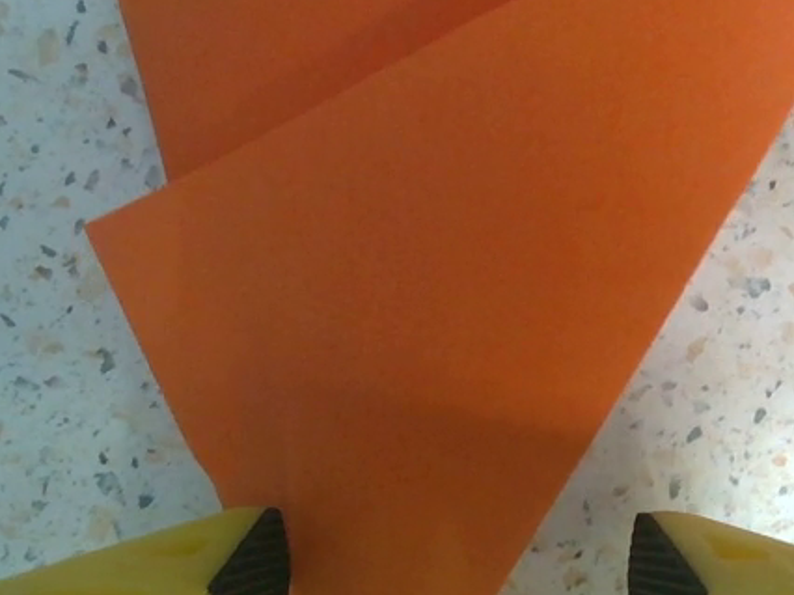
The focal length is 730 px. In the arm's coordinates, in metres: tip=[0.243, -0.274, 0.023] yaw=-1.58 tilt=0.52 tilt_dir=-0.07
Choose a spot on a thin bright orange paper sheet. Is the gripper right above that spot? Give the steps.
Thin bright orange paper sheet: at (474, 81)
Going straight down, the gripper lands at: (454, 523)
Error right in the image ≈ 0.002 m
Error up in the image ≈ 0.063 m
Image right, in the arm's axes = (cos(yaw), sin(yaw)) = (cos(-1.58), sin(-1.58)) = (-0.009, -1.000)
Image up, in the arm's axes = (-sin(yaw), cos(yaw)) = (1.000, -0.009)
Move = error right × image right + error up × image up = 0.002 × (-0.009, -1.000) + 0.063 × (1.000, -0.009) = (0.063, -0.003) m
New position = tip + move = (0.243, -0.274) + (0.063, -0.003) = (0.306, -0.277) m
Length of the move = √(0.063² + (-0.003)²) = 0.063 m
Lined up (within 0.02 m)? 0.063 ≥ 0.02, so no
